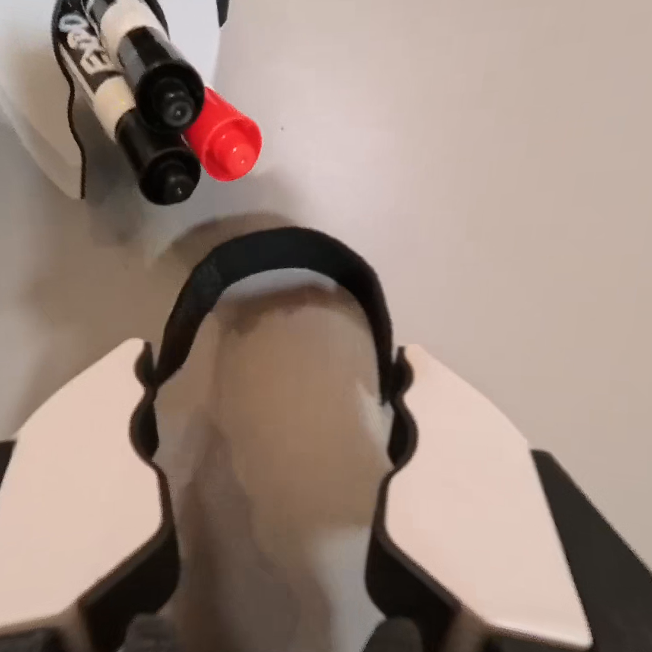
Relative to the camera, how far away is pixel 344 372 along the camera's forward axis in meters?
0.17

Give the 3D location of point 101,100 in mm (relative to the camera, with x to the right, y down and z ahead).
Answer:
(-67, -65, 141)

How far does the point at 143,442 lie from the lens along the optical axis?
0.09 metres

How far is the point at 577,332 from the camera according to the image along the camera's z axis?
17.0 centimetres

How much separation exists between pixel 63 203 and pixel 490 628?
0.23 meters

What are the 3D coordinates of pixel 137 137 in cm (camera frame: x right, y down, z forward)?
(-5.3, -5.1, 13.2)

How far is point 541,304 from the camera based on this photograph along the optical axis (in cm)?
17.5

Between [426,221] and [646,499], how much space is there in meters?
0.12

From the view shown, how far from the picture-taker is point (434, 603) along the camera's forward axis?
0.07m

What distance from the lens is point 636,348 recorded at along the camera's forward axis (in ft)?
0.55

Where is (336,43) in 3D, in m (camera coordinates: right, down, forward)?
(0.002, -0.128, 0.237)

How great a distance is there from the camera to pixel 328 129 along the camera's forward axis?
21.7 centimetres

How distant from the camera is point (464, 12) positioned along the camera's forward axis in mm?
234

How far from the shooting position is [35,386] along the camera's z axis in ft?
0.59
